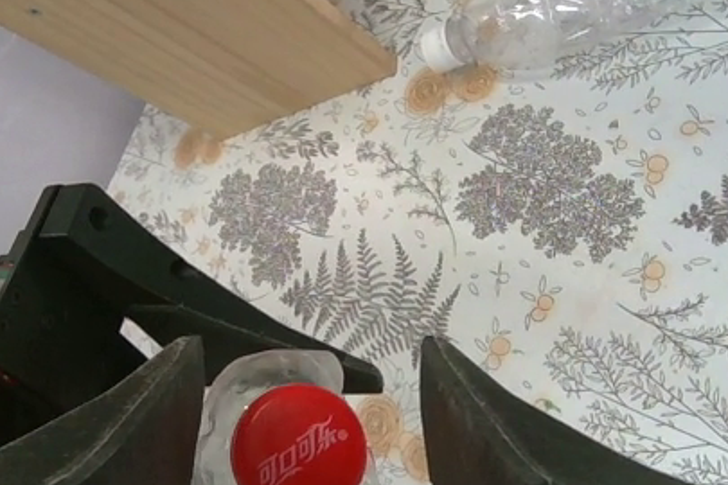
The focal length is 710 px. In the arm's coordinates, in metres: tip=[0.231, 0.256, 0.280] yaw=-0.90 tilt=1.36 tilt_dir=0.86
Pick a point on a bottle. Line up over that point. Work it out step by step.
Bottle: pixel (283, 473)
Spot straight below the gripper: (688, 473)
Error right in the image ≈ -0.014 m
Error up in the image ≈ -0.022 m
Image right, in the arm's axes = (cos(yaw), sin(yaw)) = (cos(-0.90), sin(-0.90)) = (0.622, -0.783)
Image up, in the arm's axes = (-sin(yaw), cos(yaw)) = (0.783, 0.622)
Move = error right × image right + error up × image up = -0.014 × (0.622, -0.783) + (-0.022) × (0.783, 0.622) = (-0.026, -0.003) m
New position = tip + move = (0.231, 0.256) + (-0.026, -0.003) = (0.205, 0.253) m
Distance to move = √((-0.026)² + (-0.003)²) = 0.026 m
Lined up already (within 0.02 m)? 0.026 ≥ 0.02, so no
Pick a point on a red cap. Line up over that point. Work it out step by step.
Red cap: pixel (299, 440)
Spot straight below the gripper: (688, 473)
Error right in the image ≈ -0.010 m
Error up in the image ≈ -0.016 m (measured in the arm's xy plane; from this camera angle, the point appears above the landing spot)
Image right, in the arm's axes = (cos(yaw), sin(yaw)) = (cos(-0.90), sin(-0.90)) = (0.622, -0.783)
Image up, in the arm's axes = (-sin(yaw), cos(yaw)) = (0.783, 0.622)
Move = error right × image right + error up × image up = -0.010 × (0.622, -0.783) + (-0.016) × (0.783, 0.622) = (-0.019, -0.002) m
New position = tip + move = (0.231, 0.256) + (-0.019, -0.002) = (0.212, 0.254) m
Distance to move = √((-0.019)² + (-0.002)²) = 0.019 m
Lined up already (within 0.02 m)? 0.019 < 0.02, so yes
